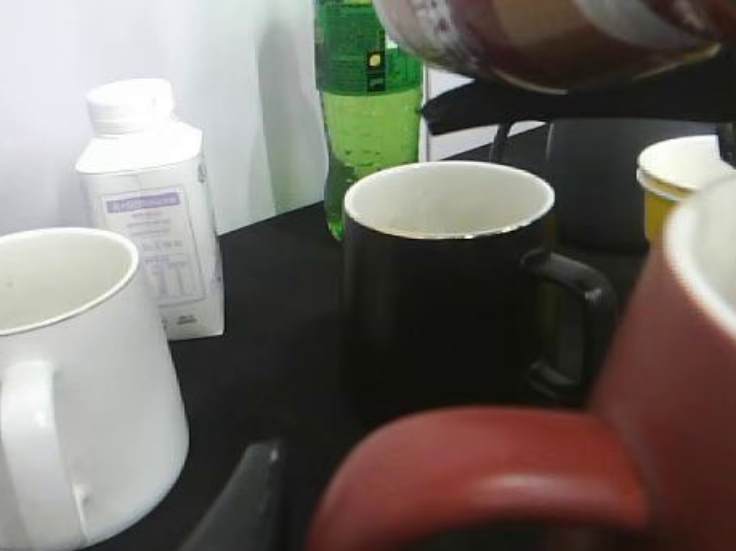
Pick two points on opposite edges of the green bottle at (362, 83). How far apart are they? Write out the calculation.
Physical size ≈ 5.9 cm
Edge pixels: (316, 86), (422, 80)
Apparent size = √((422 - 316)² + (86 - 80)²) = 106 px
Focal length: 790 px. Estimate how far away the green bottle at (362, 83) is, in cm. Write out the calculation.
Distance = focal length · physical size / apparent size = 790 · 5.9 / 106 = 44.0 cm
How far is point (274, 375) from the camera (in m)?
0.348
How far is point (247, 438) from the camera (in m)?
0.310
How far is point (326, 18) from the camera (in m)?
0.425
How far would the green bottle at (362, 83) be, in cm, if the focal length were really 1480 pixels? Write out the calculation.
Distance = focal length · physical size / apparent size = 1480 · 5.9 / 106 = 82.4 cm
